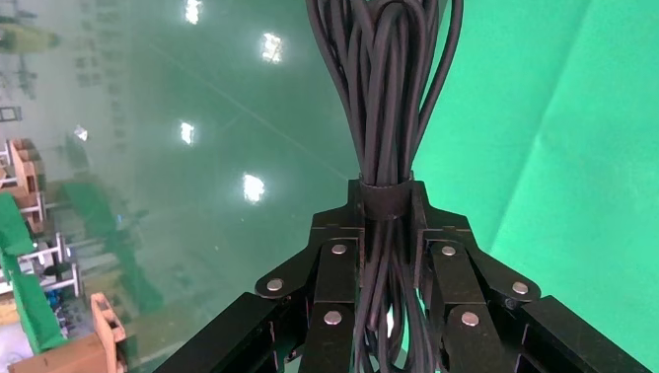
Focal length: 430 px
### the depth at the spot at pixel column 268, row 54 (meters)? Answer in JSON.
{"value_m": 0.543}

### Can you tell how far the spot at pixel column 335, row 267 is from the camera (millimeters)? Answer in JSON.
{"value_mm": 114}

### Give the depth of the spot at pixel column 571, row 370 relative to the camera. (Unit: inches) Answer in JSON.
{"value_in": 3.3}

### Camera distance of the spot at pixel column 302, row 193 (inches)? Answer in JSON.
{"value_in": 22.2}

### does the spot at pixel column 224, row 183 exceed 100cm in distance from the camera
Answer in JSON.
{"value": false}

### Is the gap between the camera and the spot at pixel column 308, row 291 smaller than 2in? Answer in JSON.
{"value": false}

